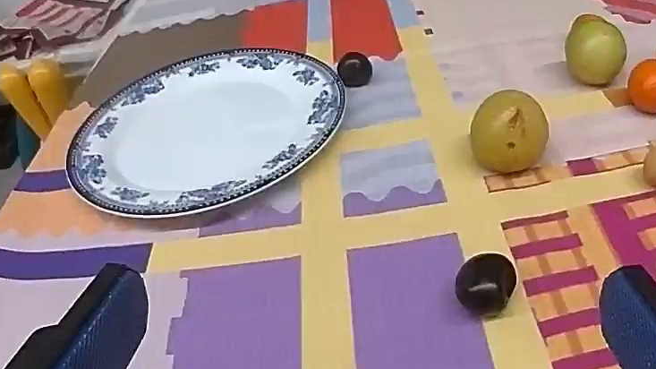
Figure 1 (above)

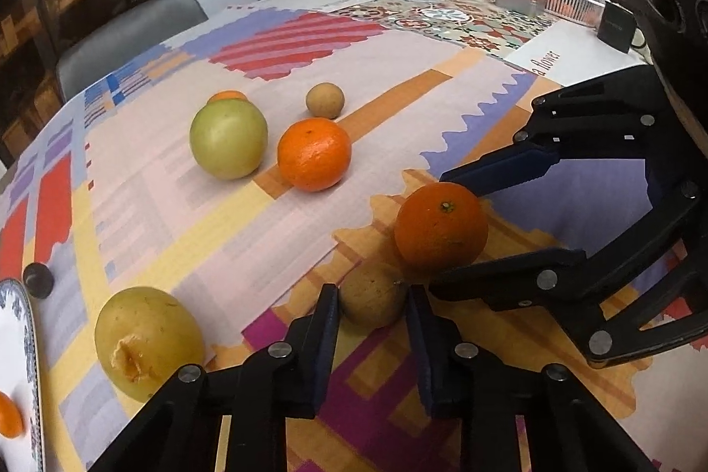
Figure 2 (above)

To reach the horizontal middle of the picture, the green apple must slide right.
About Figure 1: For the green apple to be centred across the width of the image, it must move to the left.
